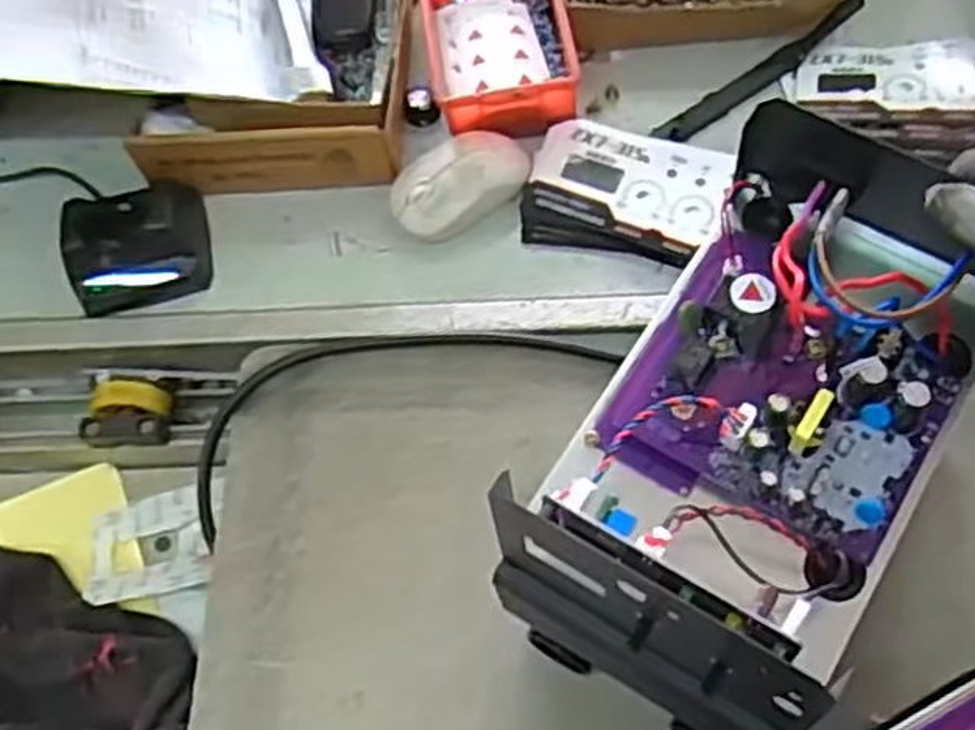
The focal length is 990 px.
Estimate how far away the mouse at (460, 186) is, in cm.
66.9
